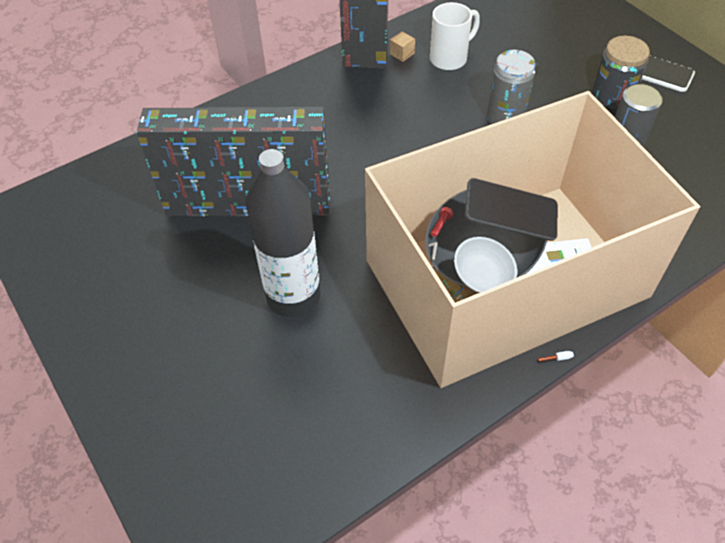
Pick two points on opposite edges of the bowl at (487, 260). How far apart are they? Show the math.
Physical size ~ 8.1 cm
Opposite edges: (457, 273), (508, 252)
Apparent size = sqrt((508 - 457)**2 + (273 - 252)**2) = 55 px
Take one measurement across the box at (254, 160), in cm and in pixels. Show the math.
Physical size ~ 28.9 cm
Opposite edges: (147, 162), (327, 160)
Apparent size = sqrt((327 - 147)**2 + (162 - 160)**2) = 180 px
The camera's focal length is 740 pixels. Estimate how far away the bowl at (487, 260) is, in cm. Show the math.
Distance = focal length * physical size / apparent size = 740 * 8.1 / 55 = 109.0 cm
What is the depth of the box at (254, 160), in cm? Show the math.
Distance = focal length * physical size / apparent size = 740 * 28.9 / 180 = 118.8 cm
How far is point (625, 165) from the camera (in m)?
1.116
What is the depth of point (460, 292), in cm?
110.5
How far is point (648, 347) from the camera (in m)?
2.079
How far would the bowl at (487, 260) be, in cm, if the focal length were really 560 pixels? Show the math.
Distance = focal length * physical size / apparent size = 560 * 8.1 / 55 = 82.5 cm
